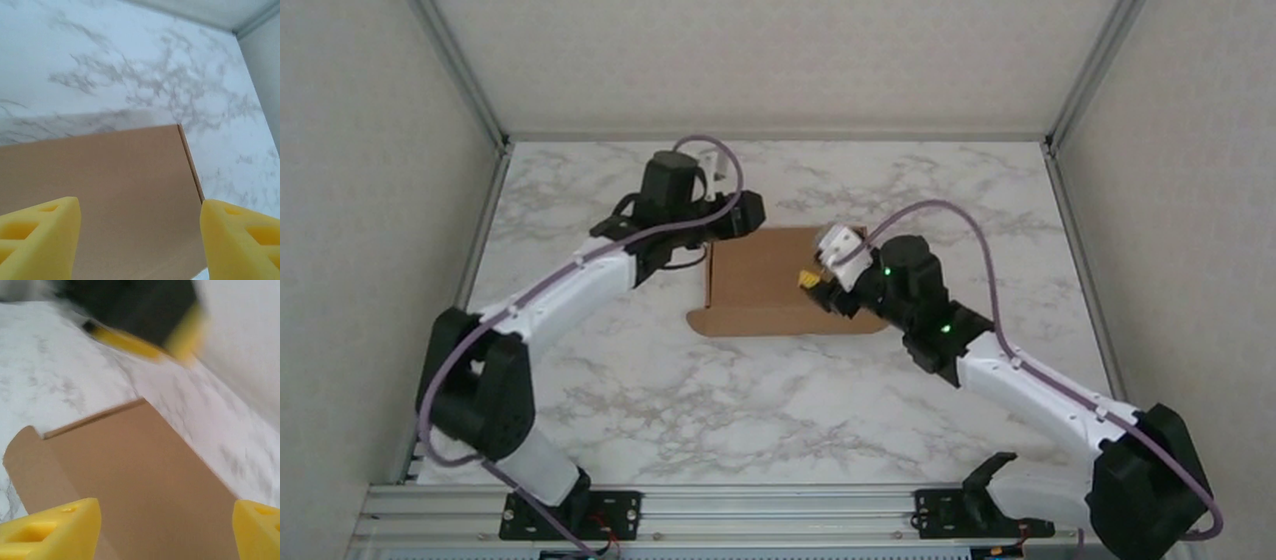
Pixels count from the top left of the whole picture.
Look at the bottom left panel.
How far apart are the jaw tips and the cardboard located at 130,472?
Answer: 19.6 cm
